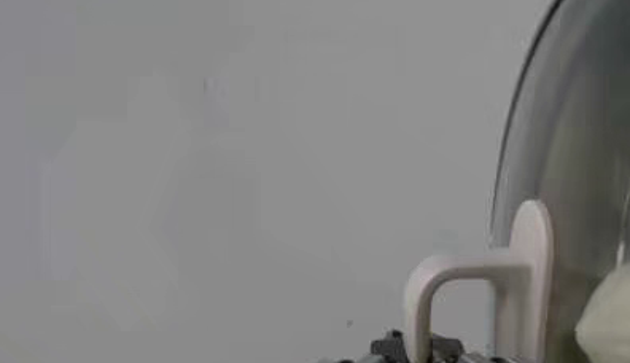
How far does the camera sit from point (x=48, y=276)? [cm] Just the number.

53.3

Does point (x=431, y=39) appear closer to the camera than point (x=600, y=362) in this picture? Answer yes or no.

No

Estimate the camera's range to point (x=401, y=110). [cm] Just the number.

48.5

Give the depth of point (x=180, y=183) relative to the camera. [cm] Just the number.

50.9

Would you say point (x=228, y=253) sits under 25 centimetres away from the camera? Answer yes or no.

No

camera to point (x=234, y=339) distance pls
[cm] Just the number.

51.0

